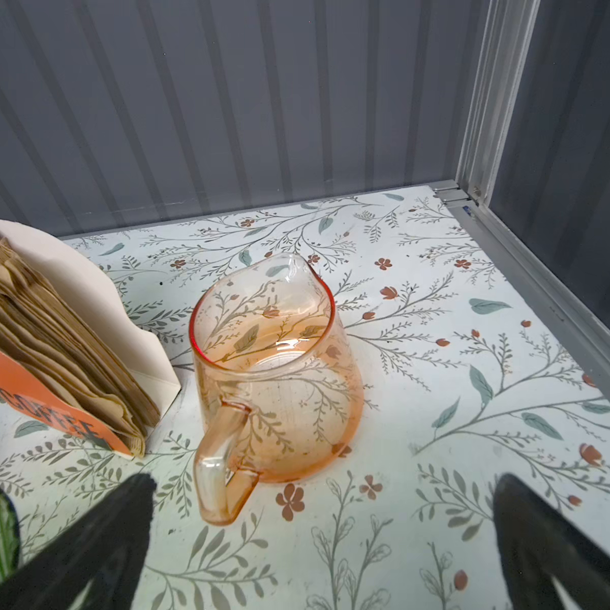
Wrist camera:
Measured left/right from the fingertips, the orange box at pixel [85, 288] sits one hundred forty-two millimetres left.
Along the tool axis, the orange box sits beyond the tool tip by one hundred twenty-seven millimetres.
